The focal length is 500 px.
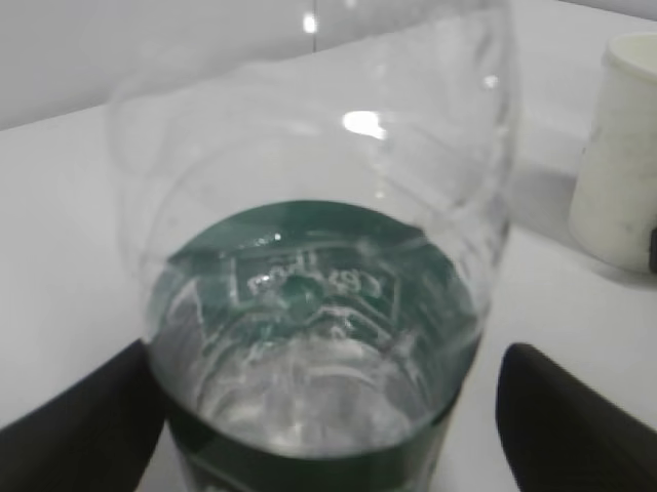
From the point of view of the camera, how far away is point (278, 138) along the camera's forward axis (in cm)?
31.5

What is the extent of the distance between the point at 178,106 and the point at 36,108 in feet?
0.303

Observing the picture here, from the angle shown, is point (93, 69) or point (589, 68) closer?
point (93, 69)

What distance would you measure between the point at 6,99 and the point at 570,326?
1.128 feet

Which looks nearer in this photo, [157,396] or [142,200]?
[157,396]

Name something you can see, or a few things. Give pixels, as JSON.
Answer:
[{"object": "bottle", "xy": [319, 257]}]

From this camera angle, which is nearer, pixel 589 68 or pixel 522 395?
pixel 522 395

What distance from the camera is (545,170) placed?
31.5 cm

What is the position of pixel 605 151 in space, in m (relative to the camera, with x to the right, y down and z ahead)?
(0.116, -0.034, 0.215)

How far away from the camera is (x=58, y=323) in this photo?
0.578 ft

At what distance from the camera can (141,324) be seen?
181 millimetres

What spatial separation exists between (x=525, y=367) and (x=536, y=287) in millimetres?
139

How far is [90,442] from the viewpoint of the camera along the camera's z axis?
0.076m

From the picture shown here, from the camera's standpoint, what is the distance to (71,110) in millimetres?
351

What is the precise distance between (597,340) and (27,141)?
11.37 inches

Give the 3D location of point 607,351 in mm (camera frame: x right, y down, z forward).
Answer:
(107, 46, 198)

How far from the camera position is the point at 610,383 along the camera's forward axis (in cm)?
18.5

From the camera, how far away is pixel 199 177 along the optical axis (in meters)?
0.268
